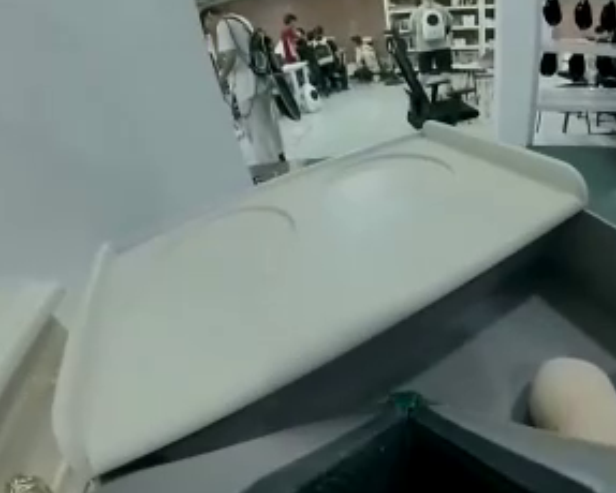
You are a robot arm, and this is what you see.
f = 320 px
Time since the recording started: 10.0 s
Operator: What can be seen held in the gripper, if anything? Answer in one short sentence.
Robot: Nothing can be seen held in the gripper.
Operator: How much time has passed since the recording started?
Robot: 10.0 seconds
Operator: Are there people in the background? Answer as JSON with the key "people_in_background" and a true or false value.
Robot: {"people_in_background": true}
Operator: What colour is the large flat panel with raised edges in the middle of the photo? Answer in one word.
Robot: White
Operator: Can you tell how far the spot at pixel <591, 401> is from the camera?
Robot: Approximately 3.1 inches.
